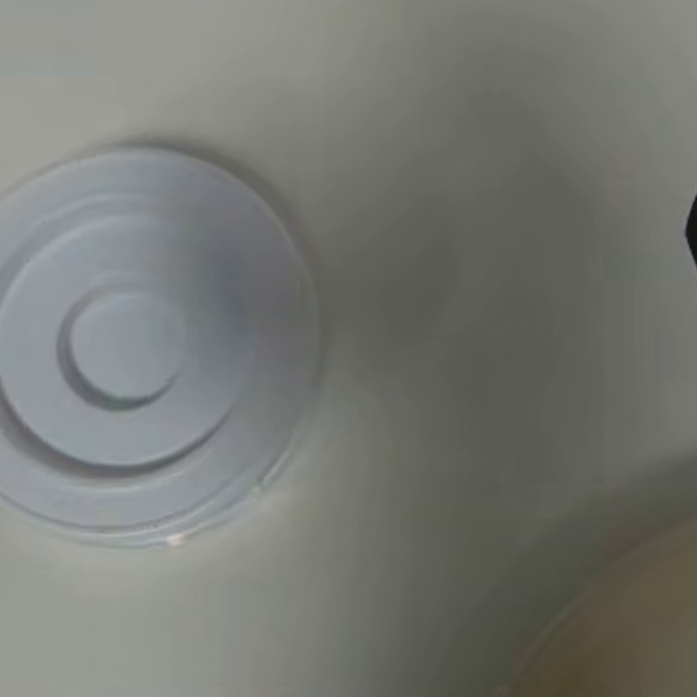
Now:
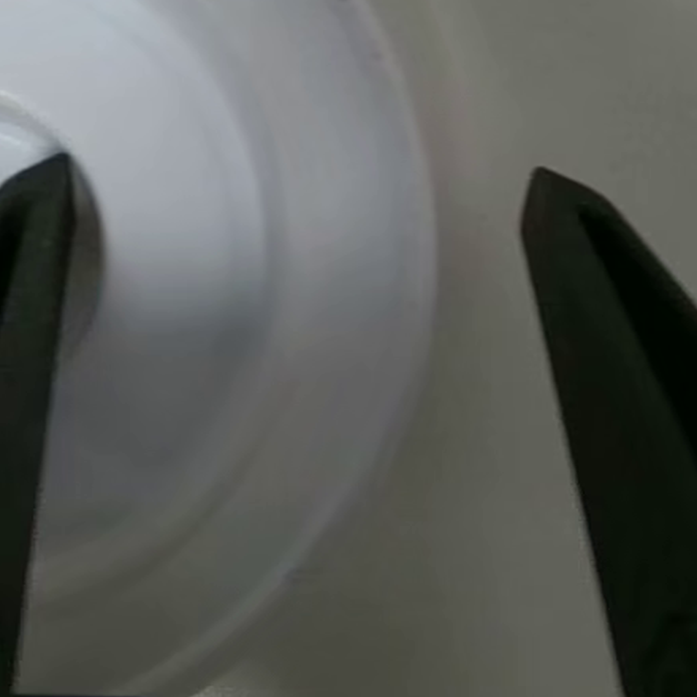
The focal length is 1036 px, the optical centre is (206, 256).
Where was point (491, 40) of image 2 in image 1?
[353, 213]
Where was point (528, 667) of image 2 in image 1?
[423, 495]
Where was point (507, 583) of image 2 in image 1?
[406, 458]
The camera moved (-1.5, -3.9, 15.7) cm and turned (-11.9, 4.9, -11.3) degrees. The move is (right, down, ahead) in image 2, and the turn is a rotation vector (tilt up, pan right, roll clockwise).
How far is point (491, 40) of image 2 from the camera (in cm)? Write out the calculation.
Match in image 1: (353, 213)
Lens distortion: small
Corrected for the turn = (353, 213) rotated by (11.9, -4.9, 11.3) degrees = (294, 17)
Parallax in x = 294 - 491 = -197 px
Pixels from centre = 294 - 206 = 88 px
Depth = (focal length * move right - pixels from centre * move ahead) / parallax = (1036 * (-1.5) - 88 * 15.7) / (-197) = (-1554 - 1381.6) / (-197) = -2935.6 / (-197) = 14.9 cm
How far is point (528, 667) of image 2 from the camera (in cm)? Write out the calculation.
Match in image 1: (423, 495)
Lens distortion: small
Corrected for the turn = (423, 495) rotated by (11.9, -4.9, 11.3) degrees = (299, 303)
Parallax in y = 303 - 667 = -364 px
Pixels from centre = 303 - 256 = 47 px
Depth = (focal length * move down - pixels from centre * move ahead) / parallax = (1036 * (-3.9) - 47 * 15.7) / (-364) = (-4040.4 - 737.9) / (-364) = -4778.3 / (-364) = 13.1 cm
